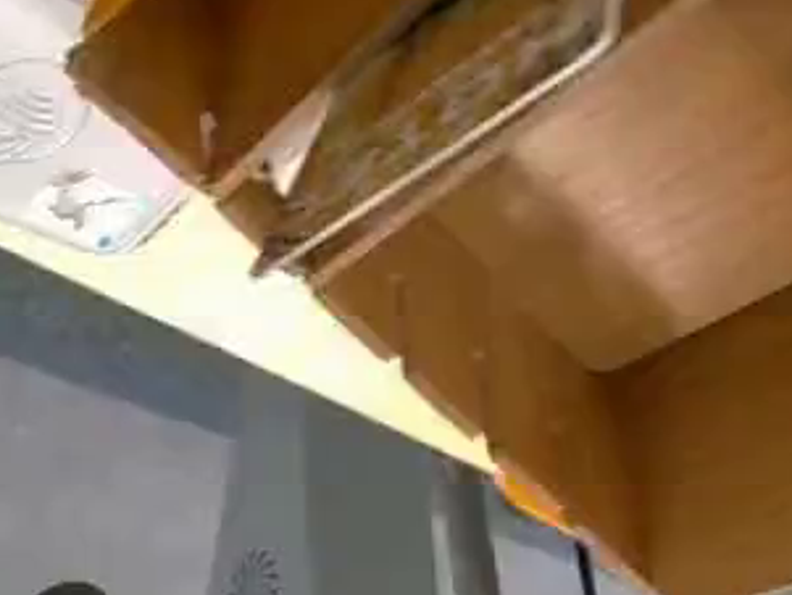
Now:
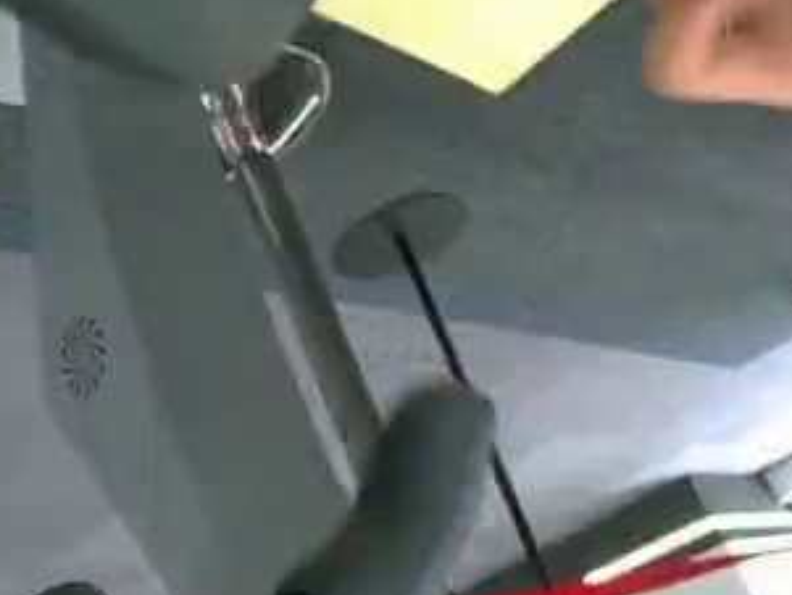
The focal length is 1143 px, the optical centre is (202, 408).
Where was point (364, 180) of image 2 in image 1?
hidden
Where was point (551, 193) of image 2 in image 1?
hidden
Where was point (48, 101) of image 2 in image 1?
hidden
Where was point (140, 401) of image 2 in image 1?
out of view
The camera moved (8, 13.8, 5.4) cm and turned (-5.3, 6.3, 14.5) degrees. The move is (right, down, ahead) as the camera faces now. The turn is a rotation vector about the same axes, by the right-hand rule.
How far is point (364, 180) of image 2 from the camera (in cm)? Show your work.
Same point in image 1: hidden, so can't triangulate
Estimated depth ≈ 208.0 cm
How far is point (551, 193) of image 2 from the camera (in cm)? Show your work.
Same point in image 1: hidden, so can't triangulate
Estimated depth ≈ 232.5 cm
